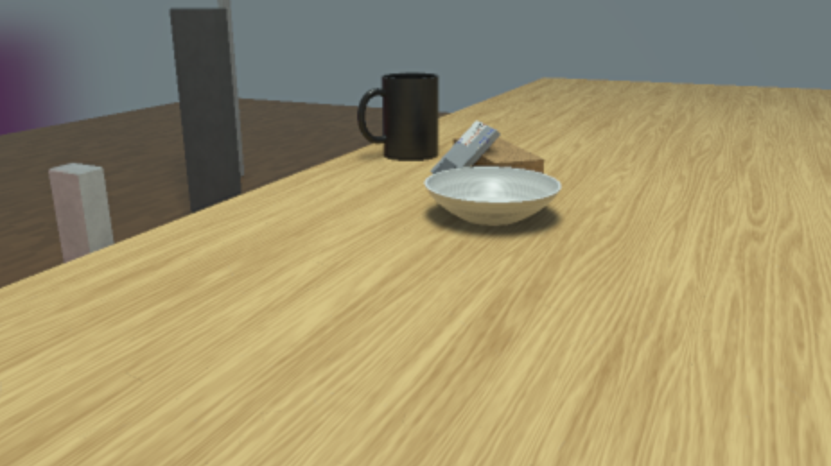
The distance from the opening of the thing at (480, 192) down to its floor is 0.025 meters.
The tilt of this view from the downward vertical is 71 deg.
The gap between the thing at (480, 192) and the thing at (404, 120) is 0.173 meters.
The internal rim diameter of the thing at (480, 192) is 0.121 meters.
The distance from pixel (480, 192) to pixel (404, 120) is 0.203 meters.
